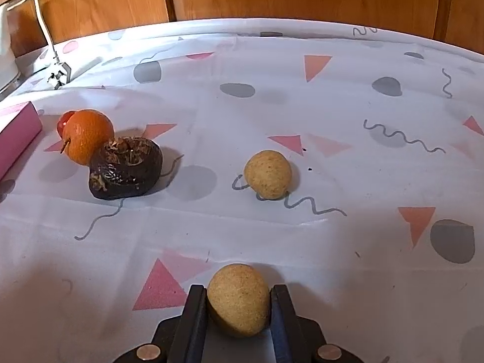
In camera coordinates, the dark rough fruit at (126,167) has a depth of 16.6 cm.
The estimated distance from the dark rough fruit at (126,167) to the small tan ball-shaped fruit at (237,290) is 10.0 cm.
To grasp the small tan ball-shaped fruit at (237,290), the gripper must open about 2.3 cm.
